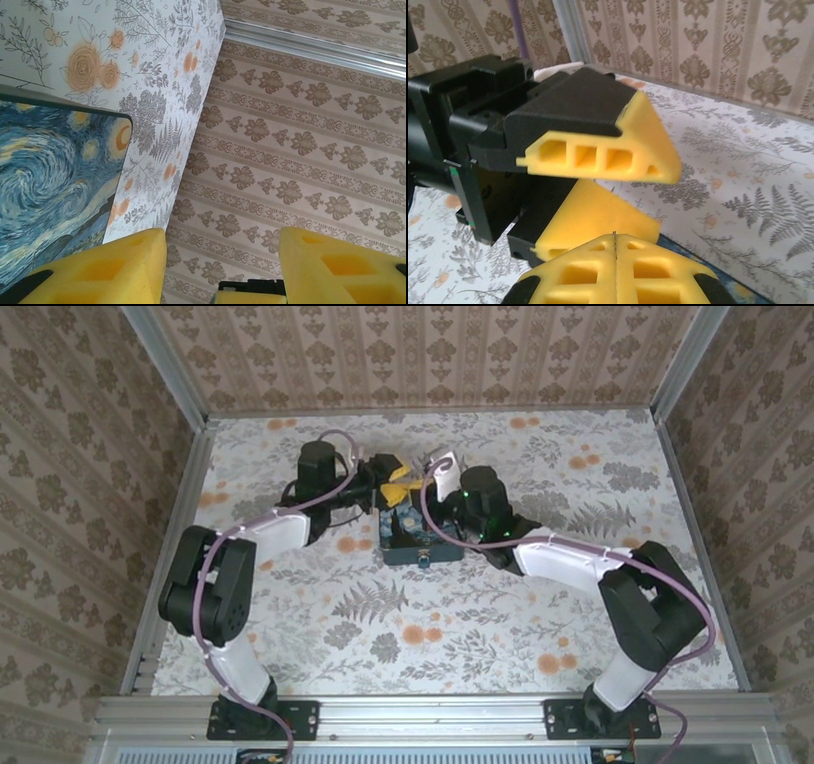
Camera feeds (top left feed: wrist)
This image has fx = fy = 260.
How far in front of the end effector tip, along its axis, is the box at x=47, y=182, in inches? Something like 1.7 in.
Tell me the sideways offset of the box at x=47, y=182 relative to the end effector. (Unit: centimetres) 9.1 cm to the left to line up with the box at x=47, y=182.
